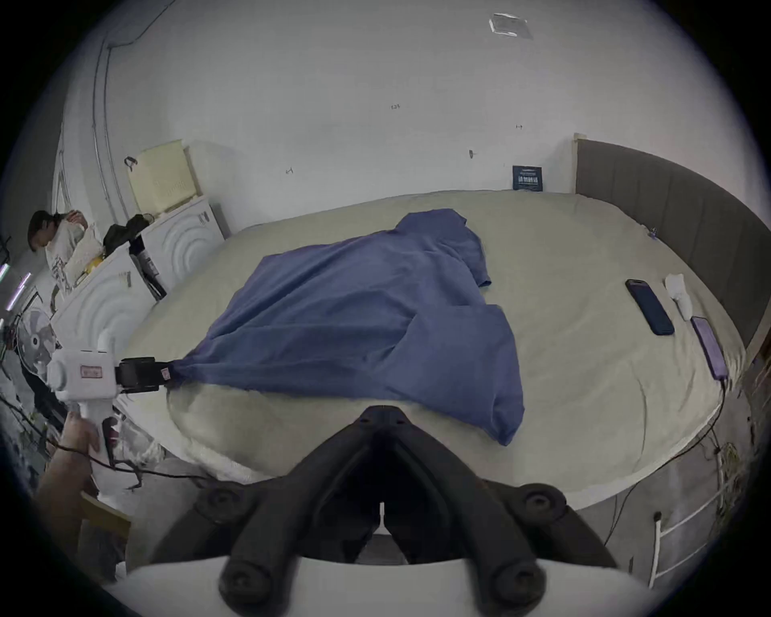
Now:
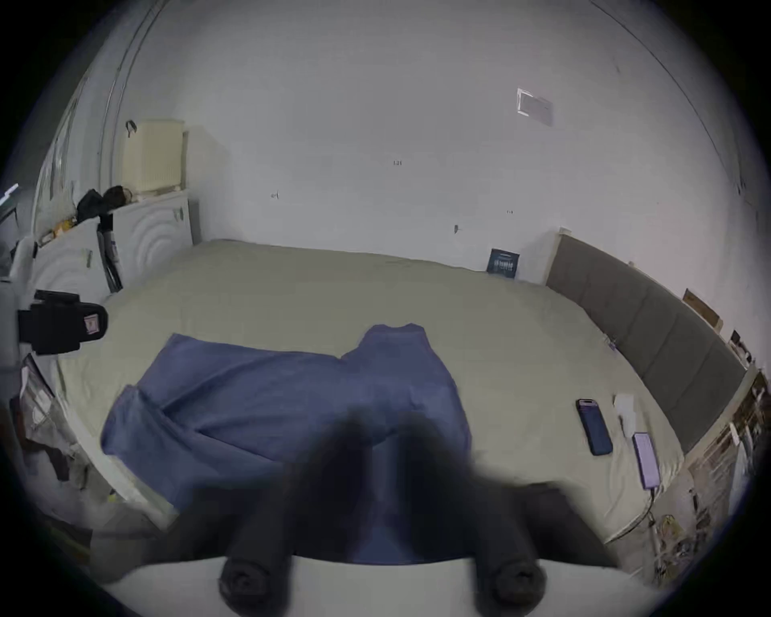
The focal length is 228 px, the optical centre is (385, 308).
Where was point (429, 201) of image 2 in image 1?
[436, 134]
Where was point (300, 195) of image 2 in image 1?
[312, 164]
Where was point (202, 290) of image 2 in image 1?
[242, 263]
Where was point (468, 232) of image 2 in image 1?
[484, 154]
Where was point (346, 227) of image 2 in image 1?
[365, 179]
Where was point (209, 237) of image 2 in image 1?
[238, 229]
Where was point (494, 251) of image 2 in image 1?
[515, 168]
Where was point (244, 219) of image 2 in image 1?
[267, 202]
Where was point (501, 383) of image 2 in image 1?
[543, 267]
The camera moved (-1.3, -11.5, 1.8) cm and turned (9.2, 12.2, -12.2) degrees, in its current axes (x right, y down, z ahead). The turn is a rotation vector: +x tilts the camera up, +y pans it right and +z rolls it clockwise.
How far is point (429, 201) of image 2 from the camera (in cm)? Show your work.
Same point in image 1: (436, 134)
Lens distortion: too large to triangulate
Estimated depth ≈ 103.0 cm
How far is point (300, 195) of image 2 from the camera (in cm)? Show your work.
Same point in image 1: (312, 164)
Lens distortion: too large to triangulate
Estimated depth ≈ 104.3 cm
